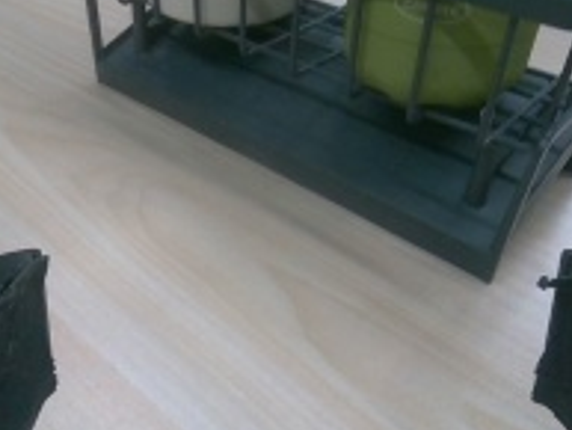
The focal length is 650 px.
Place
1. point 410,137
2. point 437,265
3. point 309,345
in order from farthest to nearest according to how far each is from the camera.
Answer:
point 410,137
point 437,265
point 309,345

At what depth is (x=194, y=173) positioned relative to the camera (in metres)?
0.284

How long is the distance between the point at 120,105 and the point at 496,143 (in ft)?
0.613

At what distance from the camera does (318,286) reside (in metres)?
0.236

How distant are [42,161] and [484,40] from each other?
0.190 m

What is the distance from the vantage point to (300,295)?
0.232 m

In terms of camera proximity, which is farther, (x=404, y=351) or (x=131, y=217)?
(x=131, y=217)

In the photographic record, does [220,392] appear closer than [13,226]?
Yes

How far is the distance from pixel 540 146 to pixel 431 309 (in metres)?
0.066

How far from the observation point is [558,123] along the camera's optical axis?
21.1 cm

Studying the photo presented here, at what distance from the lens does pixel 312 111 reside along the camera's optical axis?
0.287m

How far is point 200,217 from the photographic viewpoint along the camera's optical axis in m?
0.262

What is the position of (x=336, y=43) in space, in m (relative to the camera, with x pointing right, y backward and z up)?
(0.024, -0.316, 0.083)

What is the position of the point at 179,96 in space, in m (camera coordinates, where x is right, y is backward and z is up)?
(-0.051, -0.306, 0.056)

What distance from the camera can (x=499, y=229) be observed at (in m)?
0.227

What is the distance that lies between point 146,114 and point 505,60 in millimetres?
178

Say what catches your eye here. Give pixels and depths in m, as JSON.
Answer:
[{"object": "bottle", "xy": [434, 45], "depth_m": 0.222}, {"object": "basket", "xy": [383, 161], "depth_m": 0.266}]

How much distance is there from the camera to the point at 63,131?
30.5 cm
